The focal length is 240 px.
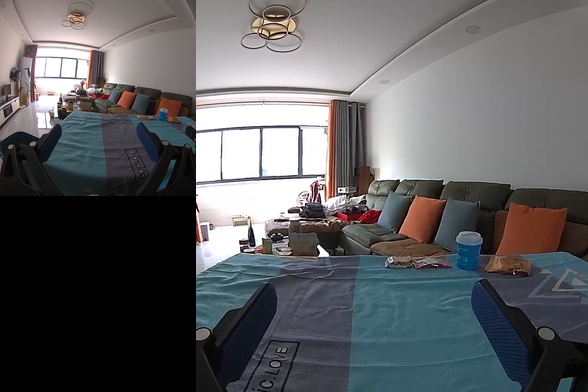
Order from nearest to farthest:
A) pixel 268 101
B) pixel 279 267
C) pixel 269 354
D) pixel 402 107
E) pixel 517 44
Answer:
pixel 269 354
pixel 279 267
pixel 517 44
pixel 402 107
pixel 268 101

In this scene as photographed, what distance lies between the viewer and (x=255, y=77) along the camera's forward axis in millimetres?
2676

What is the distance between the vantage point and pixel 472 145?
216.6cm

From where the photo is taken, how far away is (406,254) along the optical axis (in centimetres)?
160.9

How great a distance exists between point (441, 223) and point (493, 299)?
184.8cm

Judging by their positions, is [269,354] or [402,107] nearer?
[269,354]

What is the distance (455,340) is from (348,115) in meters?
4.241

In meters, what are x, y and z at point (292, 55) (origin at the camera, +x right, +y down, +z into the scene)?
(-1.138, -1.707, 2.323)

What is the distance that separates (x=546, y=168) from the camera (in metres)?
1.496

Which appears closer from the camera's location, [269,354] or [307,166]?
[269,354]

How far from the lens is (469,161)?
2.200 metres

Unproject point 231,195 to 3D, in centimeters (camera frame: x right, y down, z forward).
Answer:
(-344.1, -9.0, 432.3)

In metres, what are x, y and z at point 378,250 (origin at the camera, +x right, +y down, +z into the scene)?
(-0.101, 0.418, 1.816)

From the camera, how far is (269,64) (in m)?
2.401

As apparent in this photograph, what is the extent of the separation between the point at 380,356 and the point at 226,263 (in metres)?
0.451

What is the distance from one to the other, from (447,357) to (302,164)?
5481 millimetres

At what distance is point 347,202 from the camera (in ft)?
10.837

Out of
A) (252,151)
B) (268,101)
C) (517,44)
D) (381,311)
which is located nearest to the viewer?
(381,311)

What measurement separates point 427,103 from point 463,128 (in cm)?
70.5

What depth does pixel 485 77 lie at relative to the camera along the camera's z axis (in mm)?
1970

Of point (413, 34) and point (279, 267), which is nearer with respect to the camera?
point (279, 267)

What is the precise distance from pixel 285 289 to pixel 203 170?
5349 millimetres

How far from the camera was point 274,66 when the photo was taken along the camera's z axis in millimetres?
2502
